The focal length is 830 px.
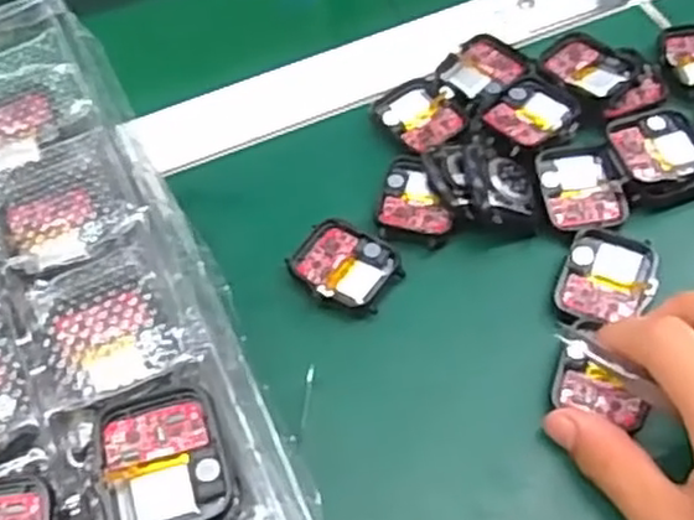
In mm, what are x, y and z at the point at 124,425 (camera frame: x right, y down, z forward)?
(-68, 50, 251)

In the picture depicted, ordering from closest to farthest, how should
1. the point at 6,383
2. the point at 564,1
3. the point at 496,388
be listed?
the point at 6,383, the point at 496,388, the point at 564,1

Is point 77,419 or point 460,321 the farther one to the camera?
point 460,321

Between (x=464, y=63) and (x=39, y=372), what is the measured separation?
0.268 m

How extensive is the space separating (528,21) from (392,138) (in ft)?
0.368

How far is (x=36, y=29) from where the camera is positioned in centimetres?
33.7

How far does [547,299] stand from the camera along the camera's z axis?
36.1 cm

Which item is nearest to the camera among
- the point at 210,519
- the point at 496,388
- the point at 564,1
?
the point at 210,519

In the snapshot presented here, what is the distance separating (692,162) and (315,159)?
0.173 m

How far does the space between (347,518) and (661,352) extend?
13.0 cm

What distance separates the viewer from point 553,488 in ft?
1.058

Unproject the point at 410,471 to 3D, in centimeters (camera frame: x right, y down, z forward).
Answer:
(2.5, 8.3, 32.7)

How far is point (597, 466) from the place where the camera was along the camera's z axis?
308mm

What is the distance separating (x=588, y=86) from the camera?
0.407m

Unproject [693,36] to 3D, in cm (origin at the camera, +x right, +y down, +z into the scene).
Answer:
(17.8, -11.5, 43.4)

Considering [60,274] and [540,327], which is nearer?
[60,274]

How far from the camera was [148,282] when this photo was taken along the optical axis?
280mm

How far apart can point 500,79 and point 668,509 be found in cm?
22.7

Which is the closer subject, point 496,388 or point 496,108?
point 496,388

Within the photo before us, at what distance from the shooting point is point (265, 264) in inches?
14.66

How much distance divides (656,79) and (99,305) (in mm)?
290

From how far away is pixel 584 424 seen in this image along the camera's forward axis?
1.037 ft

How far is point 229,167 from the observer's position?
1.314ft
